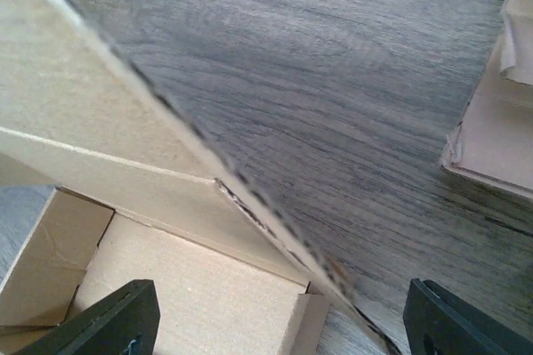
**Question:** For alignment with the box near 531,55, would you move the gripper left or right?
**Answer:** I'd say right.

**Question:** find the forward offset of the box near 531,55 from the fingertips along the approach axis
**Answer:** That'd be 110 millimetres.

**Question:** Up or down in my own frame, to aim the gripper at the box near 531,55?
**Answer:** It's up.

